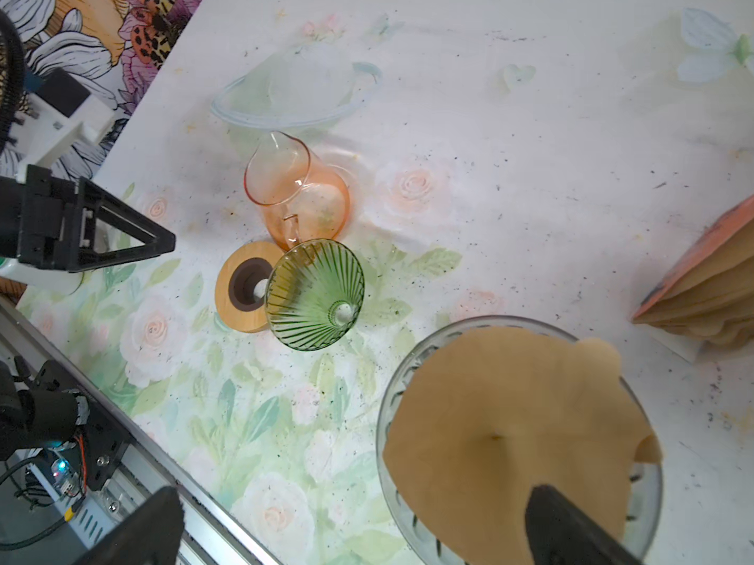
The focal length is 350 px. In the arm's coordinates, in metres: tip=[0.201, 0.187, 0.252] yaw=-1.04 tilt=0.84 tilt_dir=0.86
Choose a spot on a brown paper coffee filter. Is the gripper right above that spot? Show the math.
Brown paper coffee filter: at (482, 457)
Going straight down, the gripper lands at: (406, 471)
Gap right in the picture: about 0.033 m
Gap up in the picture: about 0.003 m
Picture right, in the arm's axes = (cos(yaw), sin(yaw)) = (cos(-1.04), sin(-1.04)) = (0.506, -0.862)
Picture up, in the arm's axes = (-sin(yaw), cos(yaw)) = (0.862, 0.506)
Move = gap right * picture right + gap up * picture up = 0.033 * (0.506, -0.862) + 0.003 * (0.862, 0.506) = (0.019, -0.027) m
Goal = tip + move = (0.201, 0.187) + (0.019, -0.027) = (0.220, 0.160) m
Length of the move = sqrt(0.019^2 + (-0.027)^2) = 0.033 m
Lined up (within 0.02 m)? 0.033 >= 0.02, so no
